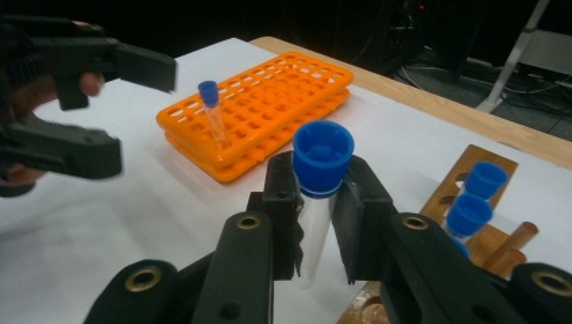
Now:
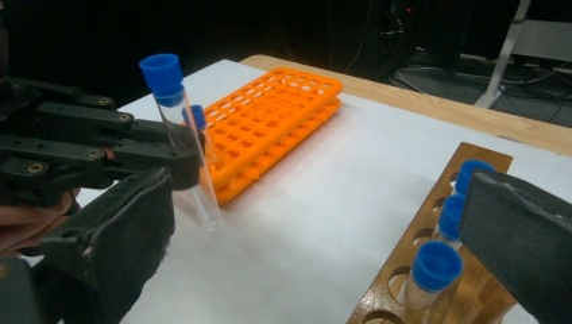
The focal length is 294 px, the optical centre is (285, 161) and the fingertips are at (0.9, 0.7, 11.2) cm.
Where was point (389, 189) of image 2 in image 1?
[391, 184]
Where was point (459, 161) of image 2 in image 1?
[467, 162]
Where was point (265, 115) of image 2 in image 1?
[274, 98]
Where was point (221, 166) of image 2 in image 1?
[228, 145]
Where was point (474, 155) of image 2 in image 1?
[481, 158]
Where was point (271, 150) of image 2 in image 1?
[278, 134]
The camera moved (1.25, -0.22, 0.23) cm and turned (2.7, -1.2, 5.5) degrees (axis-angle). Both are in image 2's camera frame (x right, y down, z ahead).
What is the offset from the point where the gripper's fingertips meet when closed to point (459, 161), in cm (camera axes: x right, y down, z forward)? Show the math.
Same point in image 1: (467, 162)
Lens distortion: small, but the shift is too small to rely on once the turn is undone
Depth by eye ≈ 21.2 cm
Right of the camera = (x - centre x) * depth / focal length = (459 - 285) * 21.2 / 294 = 12.5 cm
Down from the camera = (y - centre y) * depth / focal length = (161 - 161) * 21.2 / 294 = 0.0 cm
From the fingertips = (right, down, depth) - fingertips = (12.5, 0.0, 21.2) - (0.9, 0.7, 11.2) = (11.6, -0.7, 10.0) cm
Between the fingers? no
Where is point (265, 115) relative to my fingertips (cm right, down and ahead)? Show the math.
Same point in image 1: (274, 98)
Lens distortion: small
Without the rotation = (274, 98) rotated by (-2.7, 1.2, -5.5) degrees = (275, 113)
Parallax in x = 275 - 265 = 10 px
Pixels from centre = 275 - 285 = -10 px
Depth = (focal length * move right - pixels from centre * move ahead) / parallax = (294 * 1.25 - (-10) * 0.23) / 10 = (367.5 - (-2.3)) / 10 = 369.8 / 10 = 37.0 cm
Right of the camera = (x - centre x) * depth / focal length = (265 - 285) * 37.0 / 294 = -2.5 cm
Down from the camera = (y - centre y) * depth / focal length = (115 - 161) * 37.0 / 294 = -5.8 cm
From the fingertips = (right, down, depth) - fingertips = (-2.5, -5.8, 37.0) - (0.9, 0.7, 11.2) = (-3.4, -6.5, 25.8) cm
Between the fingers? no
